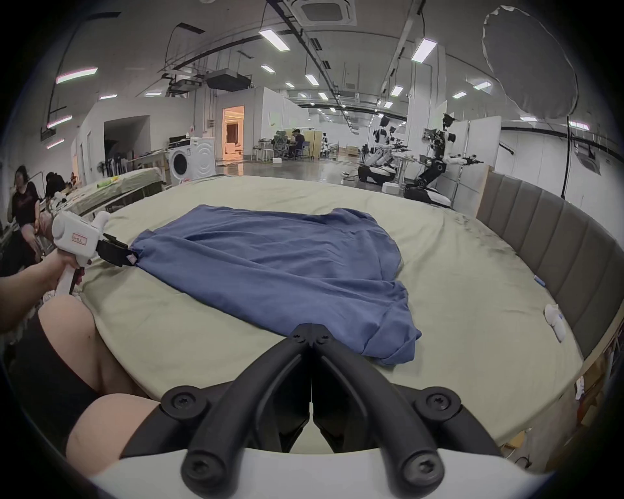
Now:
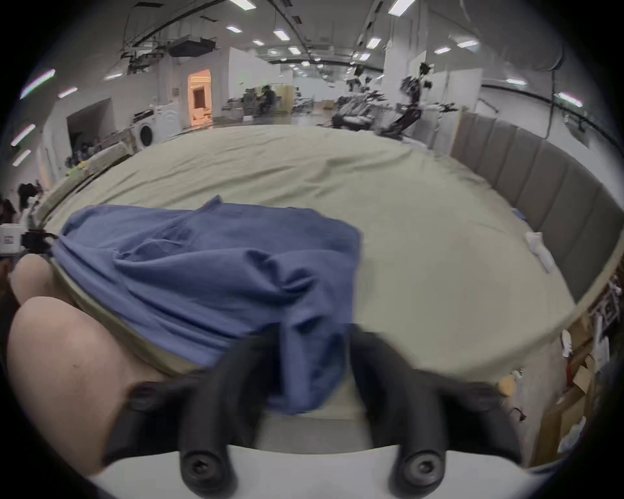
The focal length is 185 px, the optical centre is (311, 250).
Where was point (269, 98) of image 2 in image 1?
[298, 142]
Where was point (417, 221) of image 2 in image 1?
[460, 324]
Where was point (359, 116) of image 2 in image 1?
[384, 166]
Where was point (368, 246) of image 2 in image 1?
[426, 361]
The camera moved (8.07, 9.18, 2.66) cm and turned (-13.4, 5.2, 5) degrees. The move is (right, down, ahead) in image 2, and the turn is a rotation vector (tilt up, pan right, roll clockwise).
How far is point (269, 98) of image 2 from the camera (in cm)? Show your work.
Same point in image 1: (298, 142)
Lens distortion: too large to triangulate
Depth ≈ 518.3 cm
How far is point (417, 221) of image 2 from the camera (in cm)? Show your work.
Same point in image 1: (460, 324)
Lens distortion: too large to triangulate
Depth ≈ 25.4 cm
